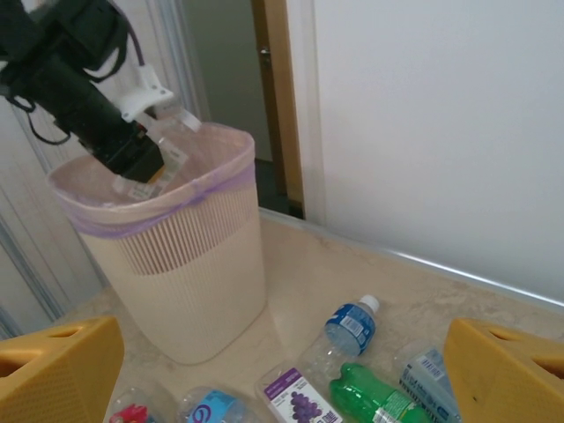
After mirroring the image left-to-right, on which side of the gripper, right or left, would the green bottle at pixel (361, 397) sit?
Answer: left
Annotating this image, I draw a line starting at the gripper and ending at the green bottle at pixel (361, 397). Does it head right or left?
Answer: right
